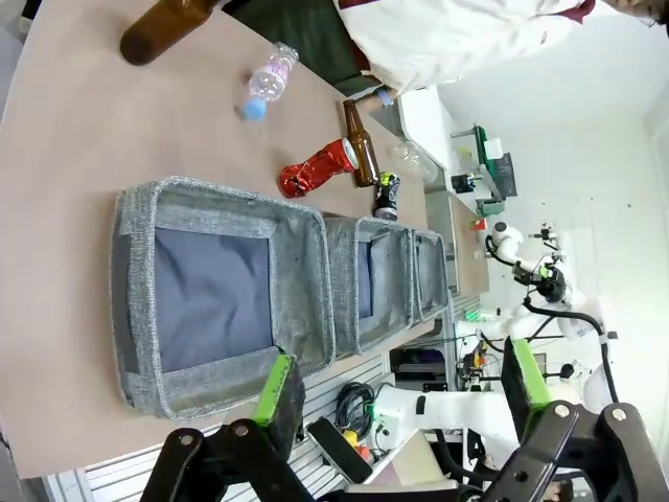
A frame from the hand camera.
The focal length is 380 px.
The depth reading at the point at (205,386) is 0.40m.
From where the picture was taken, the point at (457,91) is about 2.82m away.
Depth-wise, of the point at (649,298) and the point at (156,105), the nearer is the point at (156,105).
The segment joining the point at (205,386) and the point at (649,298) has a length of 3.61m.
